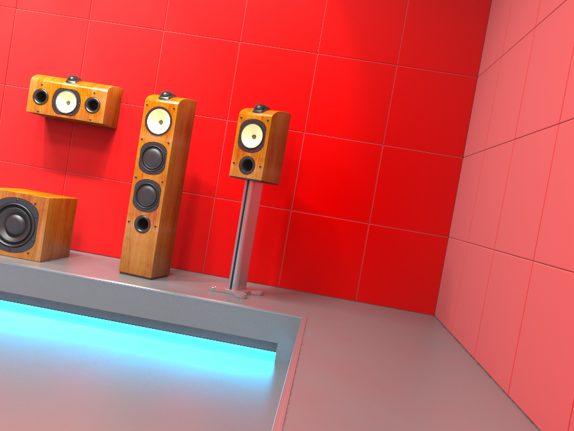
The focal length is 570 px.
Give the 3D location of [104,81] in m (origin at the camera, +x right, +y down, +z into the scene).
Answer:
(-1.19, -0.87, 3.70)

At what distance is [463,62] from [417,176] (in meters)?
0.76

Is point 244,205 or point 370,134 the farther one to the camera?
point 370,134

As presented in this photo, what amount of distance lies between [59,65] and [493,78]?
2.69 m

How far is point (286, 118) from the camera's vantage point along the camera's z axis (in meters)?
3.20

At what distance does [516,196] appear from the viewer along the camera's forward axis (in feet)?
7.78

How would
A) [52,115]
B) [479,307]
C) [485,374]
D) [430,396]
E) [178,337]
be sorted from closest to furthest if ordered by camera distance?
[430,396] → [485,374] → [479,307] → [178,337] → [52,115]

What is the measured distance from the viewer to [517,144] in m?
2.48

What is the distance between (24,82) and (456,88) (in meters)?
2.78

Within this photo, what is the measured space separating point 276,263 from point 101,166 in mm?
1306

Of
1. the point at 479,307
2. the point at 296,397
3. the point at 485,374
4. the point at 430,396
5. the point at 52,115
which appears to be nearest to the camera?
the point at 296,397

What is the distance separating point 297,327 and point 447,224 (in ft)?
4.21

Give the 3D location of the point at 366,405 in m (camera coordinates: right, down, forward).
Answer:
(0.24, 0.57, 1.71)

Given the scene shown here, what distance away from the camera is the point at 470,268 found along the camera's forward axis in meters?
2.90

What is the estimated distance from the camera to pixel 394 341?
2.65m

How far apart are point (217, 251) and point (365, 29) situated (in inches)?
66.2

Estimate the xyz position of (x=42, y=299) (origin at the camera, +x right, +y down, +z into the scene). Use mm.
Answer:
(-1356, 463, 3153)

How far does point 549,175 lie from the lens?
2.04m

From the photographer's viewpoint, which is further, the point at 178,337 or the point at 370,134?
the point at 370,134

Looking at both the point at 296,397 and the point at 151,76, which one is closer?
the point at 296,397

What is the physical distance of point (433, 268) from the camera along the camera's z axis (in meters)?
3.56

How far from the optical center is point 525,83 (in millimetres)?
2523

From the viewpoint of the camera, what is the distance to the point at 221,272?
3.67m
